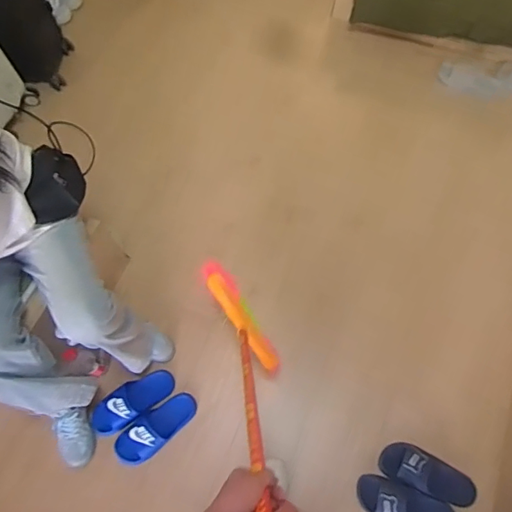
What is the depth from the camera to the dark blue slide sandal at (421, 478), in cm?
140.9
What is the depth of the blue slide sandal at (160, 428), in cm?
148.2
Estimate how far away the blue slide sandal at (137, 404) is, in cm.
150.6
